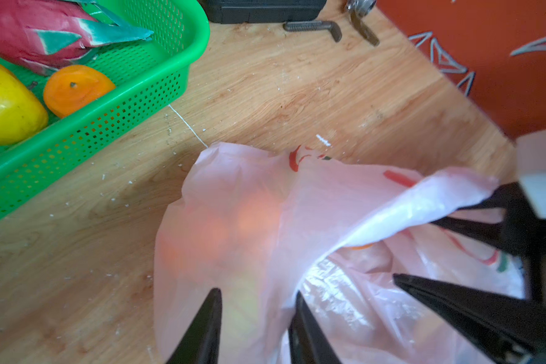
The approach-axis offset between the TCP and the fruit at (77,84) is 20.1 centimetres.
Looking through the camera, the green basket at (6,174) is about 16.3 centimetres away.
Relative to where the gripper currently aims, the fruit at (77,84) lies 19.9 centimetres left and 7.1 centimetres up.
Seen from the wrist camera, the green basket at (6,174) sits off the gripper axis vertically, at 1.8 centimetres up.
